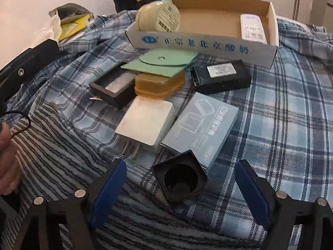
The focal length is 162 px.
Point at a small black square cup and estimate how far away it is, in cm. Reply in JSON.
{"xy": [180, 178], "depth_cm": 10.8}
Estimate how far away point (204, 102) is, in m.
0.152
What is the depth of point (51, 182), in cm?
11.0
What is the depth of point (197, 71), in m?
0.182
